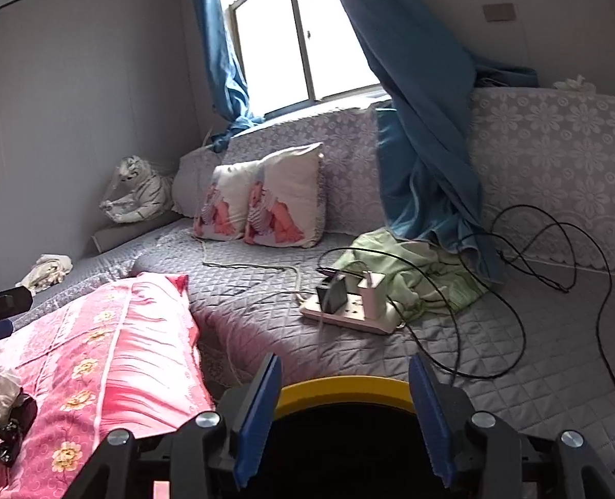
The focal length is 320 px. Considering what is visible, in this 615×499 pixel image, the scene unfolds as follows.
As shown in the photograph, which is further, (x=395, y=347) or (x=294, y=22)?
(x=294, y=22)

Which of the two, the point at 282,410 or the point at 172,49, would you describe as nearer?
the point at 282,410

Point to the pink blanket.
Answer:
(116, 334)

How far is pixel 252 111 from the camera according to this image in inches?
75.82

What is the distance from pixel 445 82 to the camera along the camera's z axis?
28.73 inches

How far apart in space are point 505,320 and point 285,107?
186.9 cm

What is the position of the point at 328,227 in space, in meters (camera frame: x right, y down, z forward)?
(0.078, -0.082, 1.176)

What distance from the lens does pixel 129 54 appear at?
6.648ft

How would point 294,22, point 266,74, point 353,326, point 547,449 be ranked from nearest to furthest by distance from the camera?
point 547,449
point 353,326
point 294,22
point 266,74

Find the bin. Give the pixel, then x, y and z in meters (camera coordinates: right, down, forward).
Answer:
(346, 390), at (0.037, 0.138, 0.286)

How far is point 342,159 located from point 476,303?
0.751m

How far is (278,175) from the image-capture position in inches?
45.37

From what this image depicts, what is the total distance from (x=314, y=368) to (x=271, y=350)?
11.5 centimetres

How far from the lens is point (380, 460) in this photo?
263 millimetres

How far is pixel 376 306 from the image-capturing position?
1.710ft

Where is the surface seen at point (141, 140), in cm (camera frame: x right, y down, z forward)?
(-141.6, -94.1, 229.3)

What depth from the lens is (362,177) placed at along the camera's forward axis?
105.1 centimetres

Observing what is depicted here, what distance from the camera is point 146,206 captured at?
217.5 centimetres

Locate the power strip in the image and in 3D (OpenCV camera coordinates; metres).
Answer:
(352, 315), at (0.079, 0.117, 0.551)

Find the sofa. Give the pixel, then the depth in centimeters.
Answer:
(552, 355), 34.6 centimeters

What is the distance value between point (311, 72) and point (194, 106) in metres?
1.391
